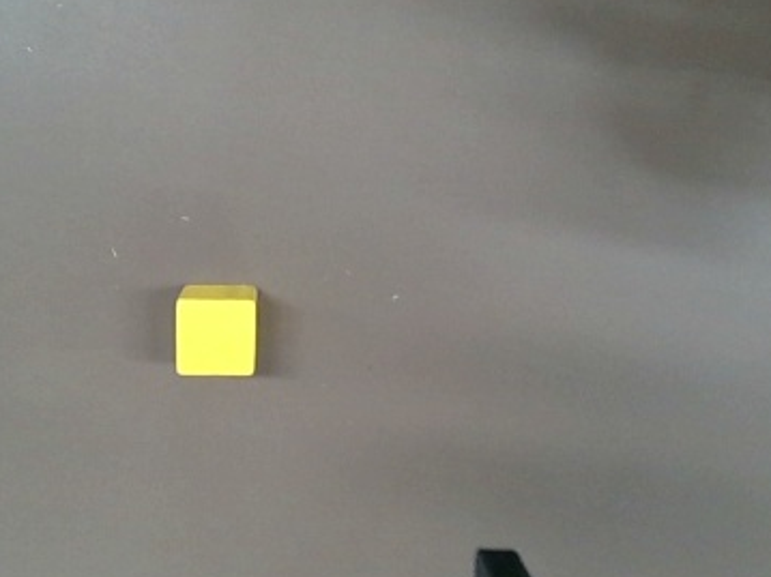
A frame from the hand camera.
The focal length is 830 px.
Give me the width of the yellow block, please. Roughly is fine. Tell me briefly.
To fit around the yellow block, the fingers should spread 5 cm.
